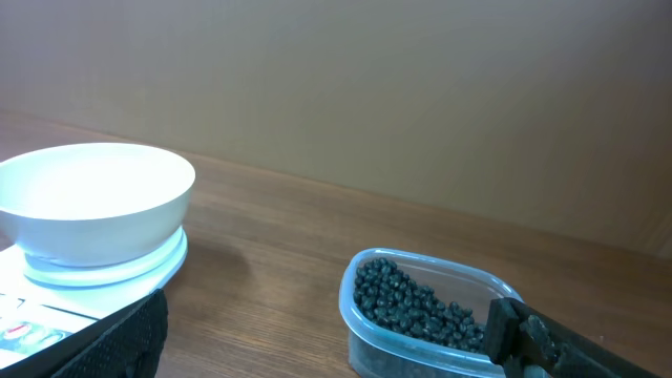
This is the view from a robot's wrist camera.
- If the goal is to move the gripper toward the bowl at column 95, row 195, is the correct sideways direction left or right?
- Left.
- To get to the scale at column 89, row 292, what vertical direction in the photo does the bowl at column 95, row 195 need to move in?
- Down.
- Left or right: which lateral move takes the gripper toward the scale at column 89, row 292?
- Left.
